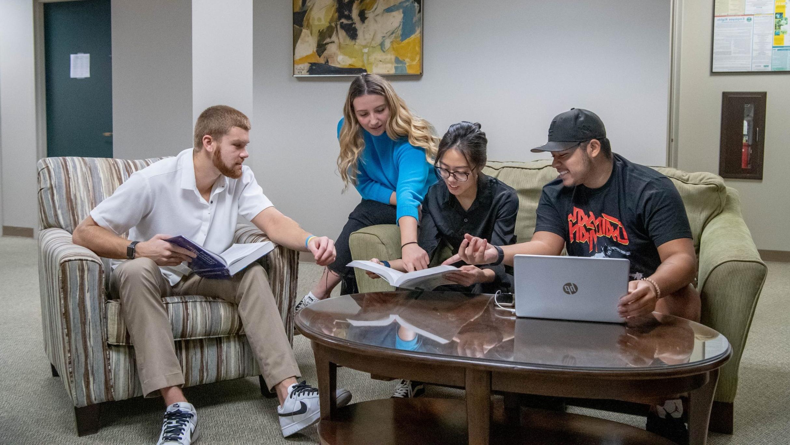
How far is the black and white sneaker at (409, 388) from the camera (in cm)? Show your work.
Edges: (390, 397), (424, 384)
True size across the view: about 12.5 cm
Size in the image = sqrt((424 - 390)^2 + (397 - 384)^2) = 36 px
Focal length: about 660 px
Depth = focal length * true size / size in the image = 660 * 12.5 / 36 = 229.2 cm
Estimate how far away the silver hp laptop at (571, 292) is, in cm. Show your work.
Edges: (514, 283), (627, 290)
True size across the view: about 27.2 cm
Size in the image = sqrt((627 - 514)^2 + (290 - 283)^2) = 113 px
Depth = focal length * true size / size in the image = 660 * 27.2 / 113 = 158.9 cm
